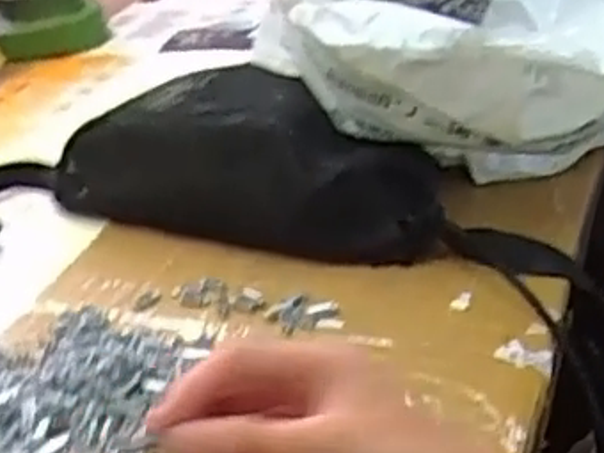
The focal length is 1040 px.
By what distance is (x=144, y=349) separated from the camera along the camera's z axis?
1.900 feet

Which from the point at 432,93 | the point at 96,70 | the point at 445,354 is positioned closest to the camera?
the point at 445,354

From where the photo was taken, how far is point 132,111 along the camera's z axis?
0.716 m

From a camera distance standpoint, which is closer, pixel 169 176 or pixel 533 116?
pixel 533 116

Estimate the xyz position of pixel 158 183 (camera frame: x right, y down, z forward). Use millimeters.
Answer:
(-95, -28, 699)

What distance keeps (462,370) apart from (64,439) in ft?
0.676

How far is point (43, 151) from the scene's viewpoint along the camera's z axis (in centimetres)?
86.8

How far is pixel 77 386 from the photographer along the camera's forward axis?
54.4 cm

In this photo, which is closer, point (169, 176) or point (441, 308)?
point (441, 308)

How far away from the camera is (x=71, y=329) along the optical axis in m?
0.607

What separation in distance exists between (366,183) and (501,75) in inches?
4.06

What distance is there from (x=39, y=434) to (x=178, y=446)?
192mm

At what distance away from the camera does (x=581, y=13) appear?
0.754 metres

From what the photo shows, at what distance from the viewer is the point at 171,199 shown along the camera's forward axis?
69.9cm

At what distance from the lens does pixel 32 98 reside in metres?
0.997

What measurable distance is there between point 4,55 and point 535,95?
64.8cm

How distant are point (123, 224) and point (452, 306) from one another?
25.3cm

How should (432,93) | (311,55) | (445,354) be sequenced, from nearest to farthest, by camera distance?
(445,354), (432,93), (311,55)

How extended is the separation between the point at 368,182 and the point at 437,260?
6.5cm

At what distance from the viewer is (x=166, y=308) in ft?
2.044

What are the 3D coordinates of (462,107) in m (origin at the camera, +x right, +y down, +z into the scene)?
(0.095, -0.070, 0.612)

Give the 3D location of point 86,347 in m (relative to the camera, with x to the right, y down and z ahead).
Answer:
(-0.121, 0.068, 0.585)

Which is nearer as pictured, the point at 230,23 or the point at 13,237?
the point at 13,237
